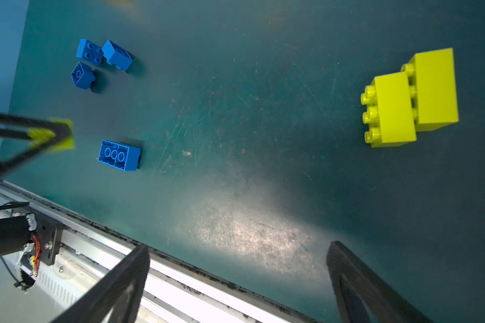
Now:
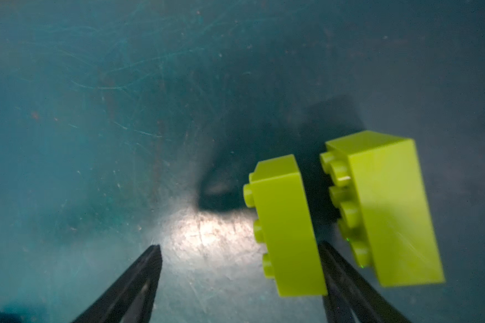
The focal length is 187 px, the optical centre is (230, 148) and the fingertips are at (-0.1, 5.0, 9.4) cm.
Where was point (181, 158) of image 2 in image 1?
[304, 61]
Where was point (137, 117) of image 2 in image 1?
[286, 35]
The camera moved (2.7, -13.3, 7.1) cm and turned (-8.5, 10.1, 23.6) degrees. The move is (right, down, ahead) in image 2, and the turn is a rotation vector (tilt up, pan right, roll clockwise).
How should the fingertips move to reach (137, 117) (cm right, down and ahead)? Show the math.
In image 1: (286, 35)
Lens distortion: small, but non-square pixels can throw off triangulation
Estimated depth ≈ 11.6 cm
Right of the camera = (x − centre x) × depth / focal length = (137 − 230) × 11.6 / 187 = -5.8 cm
Down from the camera = (y − centre y) × depth / focal length = (117 − 148) × 11.6 / 187 = -1.9 cm
Offset = (right, down, depth) − fingertips = (-5.8, -1.9, 11.6) − (-0.1, 5.0, 9.4) = (-5.7, -6.9, 2.2) cm
Is that point where the fingertips would close? no
